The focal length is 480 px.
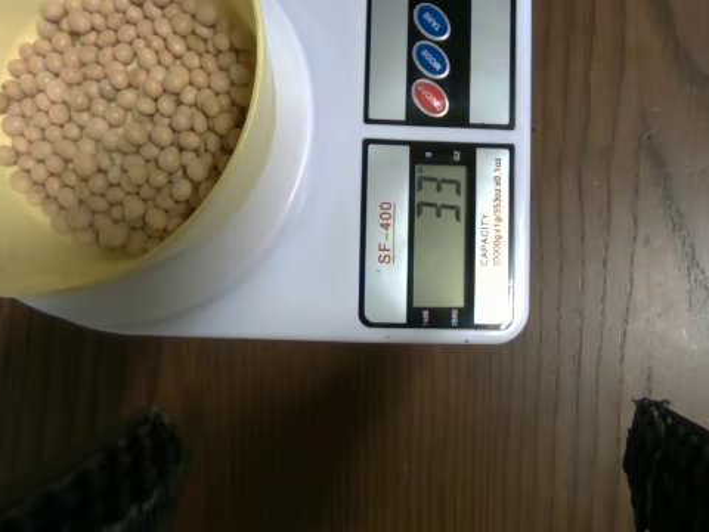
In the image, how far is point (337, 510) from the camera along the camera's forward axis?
191 mm

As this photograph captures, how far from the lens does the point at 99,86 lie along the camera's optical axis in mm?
167

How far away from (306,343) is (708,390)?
0.516 feet

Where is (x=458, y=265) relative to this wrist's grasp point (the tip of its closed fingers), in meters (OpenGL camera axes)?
(0.029, 0.034, -0.076)

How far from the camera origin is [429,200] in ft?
0.569

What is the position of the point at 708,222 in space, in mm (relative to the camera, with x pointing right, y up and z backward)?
(138, 17, -172)

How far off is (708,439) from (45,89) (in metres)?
0.205

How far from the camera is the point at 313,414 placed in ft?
0.638

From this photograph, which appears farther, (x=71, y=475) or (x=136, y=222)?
(x=136, y=222)

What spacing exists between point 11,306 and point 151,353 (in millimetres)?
69

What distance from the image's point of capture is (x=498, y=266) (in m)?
0.170

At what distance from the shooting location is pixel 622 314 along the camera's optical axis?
0.176 m

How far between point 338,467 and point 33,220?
0.449 feet

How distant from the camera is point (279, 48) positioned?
17.4cm

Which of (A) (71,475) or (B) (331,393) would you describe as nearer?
(A) (71,475)

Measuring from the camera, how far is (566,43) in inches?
7.33

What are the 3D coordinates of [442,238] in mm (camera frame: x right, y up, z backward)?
(32, 10, -172)

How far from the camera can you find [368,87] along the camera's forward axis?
0.178 metres

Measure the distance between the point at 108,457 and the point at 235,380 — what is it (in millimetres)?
120

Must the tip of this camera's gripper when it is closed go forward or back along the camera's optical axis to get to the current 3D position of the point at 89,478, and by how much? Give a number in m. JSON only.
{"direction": "back", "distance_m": 0.017}

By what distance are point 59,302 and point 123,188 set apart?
0.049 m

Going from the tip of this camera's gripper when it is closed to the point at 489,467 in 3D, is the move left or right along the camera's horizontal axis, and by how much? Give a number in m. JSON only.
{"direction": "right", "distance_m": 0.043}

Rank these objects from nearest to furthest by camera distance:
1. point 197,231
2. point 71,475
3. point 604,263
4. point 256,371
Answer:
point 71,475
point 197,231
point 604,263
point 256,371

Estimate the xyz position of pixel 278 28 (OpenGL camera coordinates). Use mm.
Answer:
(-28, 88, -180)

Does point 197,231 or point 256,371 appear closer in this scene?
point 197,231

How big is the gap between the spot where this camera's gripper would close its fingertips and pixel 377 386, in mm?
97

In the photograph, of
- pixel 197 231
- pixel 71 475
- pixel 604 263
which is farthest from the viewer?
pixel 604 263
